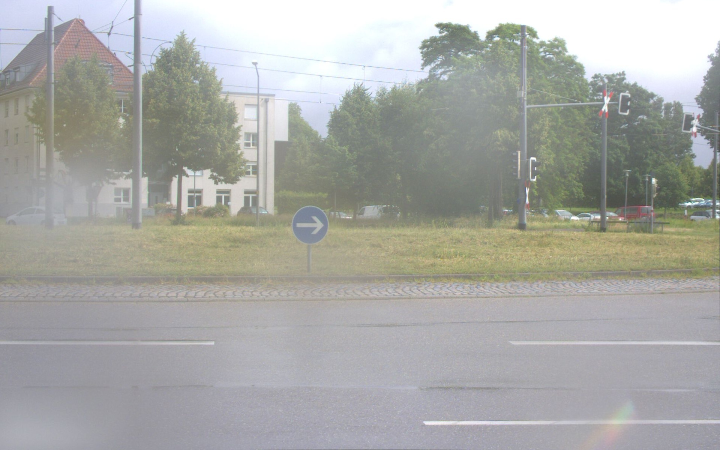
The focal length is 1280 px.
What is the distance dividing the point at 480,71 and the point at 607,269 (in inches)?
2311

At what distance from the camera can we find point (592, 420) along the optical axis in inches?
344

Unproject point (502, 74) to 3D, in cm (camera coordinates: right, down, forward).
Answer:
(881, -879, 7795)

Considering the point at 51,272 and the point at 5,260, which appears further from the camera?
the point at 5,260

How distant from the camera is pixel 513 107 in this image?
76.5 m

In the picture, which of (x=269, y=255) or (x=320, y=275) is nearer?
(x=320, y=275)

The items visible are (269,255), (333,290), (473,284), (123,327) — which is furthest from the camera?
(269,255)

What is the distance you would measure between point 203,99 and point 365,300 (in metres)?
63.2

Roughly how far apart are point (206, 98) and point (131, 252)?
186 ft

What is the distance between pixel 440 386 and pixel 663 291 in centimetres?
997

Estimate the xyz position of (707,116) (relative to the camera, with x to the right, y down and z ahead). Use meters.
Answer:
(17.64, -5.19, 64.82)

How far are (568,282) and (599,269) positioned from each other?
144cm

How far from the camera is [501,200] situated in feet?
259

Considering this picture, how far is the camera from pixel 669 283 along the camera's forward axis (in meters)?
20.3

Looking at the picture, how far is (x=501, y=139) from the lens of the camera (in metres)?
76.2

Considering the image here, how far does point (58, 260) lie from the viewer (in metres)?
21.0

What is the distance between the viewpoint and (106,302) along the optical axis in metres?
16.5

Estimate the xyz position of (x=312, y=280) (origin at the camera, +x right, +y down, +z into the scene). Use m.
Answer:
(-0.69, 0.90, 19.45)

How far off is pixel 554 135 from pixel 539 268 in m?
55.9

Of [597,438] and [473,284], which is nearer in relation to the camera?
[597,438]

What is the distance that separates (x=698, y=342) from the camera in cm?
1297

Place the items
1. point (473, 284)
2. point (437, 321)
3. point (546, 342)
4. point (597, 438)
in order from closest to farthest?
point (597, 438), point (546, 342), point (437, 321), point (473, 284)

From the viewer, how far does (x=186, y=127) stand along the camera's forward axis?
79480 mm
